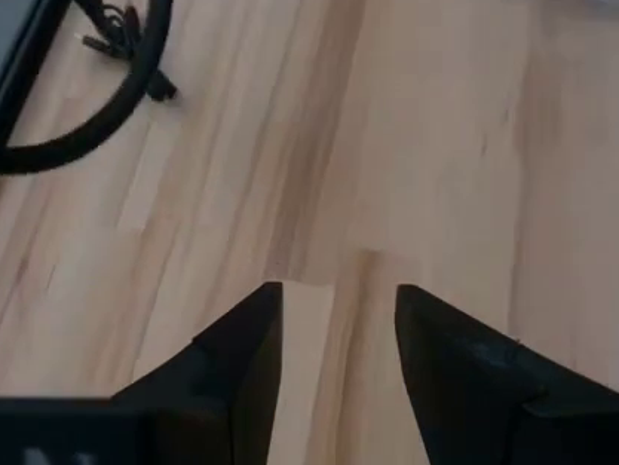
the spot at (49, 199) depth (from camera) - 35 centimetres
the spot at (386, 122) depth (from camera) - 31 centimetres
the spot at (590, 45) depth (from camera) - 29 centimetres
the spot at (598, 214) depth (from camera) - 26 centimetres
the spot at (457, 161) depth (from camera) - 29 centimetres
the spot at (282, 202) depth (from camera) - 31 centimetres
